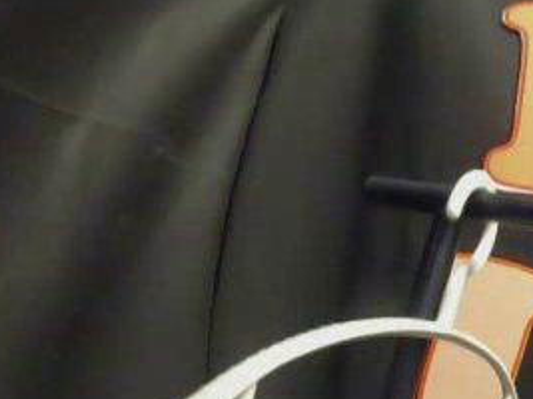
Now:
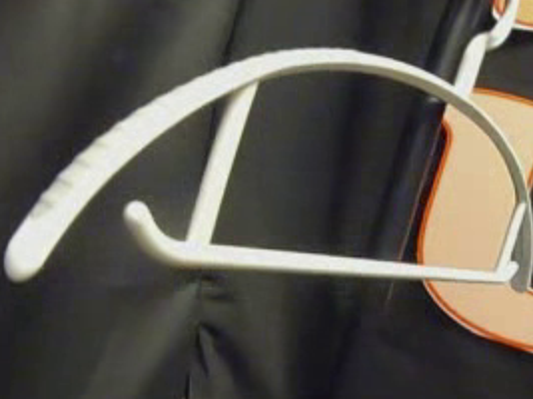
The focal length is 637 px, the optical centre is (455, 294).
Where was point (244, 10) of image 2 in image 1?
[245, 164]
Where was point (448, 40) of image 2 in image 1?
[431, 271]
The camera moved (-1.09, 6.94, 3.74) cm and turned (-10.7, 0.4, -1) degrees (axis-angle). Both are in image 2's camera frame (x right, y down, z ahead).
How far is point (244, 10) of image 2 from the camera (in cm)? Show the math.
In image 1: (245, 164)
Lens distortion: too large to triangulate
Depth by eye ~ 75.9 cm
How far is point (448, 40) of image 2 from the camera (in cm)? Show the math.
In image 1: (431, 271)
Lens distortion: too large to triangulate
Depth by eye ~ 30.7 cm
